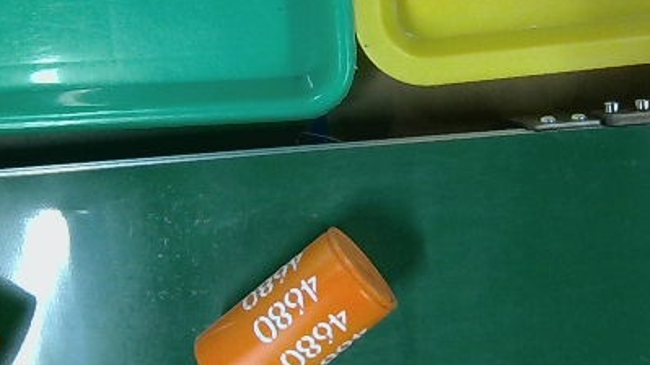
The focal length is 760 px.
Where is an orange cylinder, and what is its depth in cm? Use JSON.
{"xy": [326, 297], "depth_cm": 32.7}
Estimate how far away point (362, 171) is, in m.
0.348
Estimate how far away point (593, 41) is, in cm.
38.5
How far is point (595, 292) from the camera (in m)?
0.366
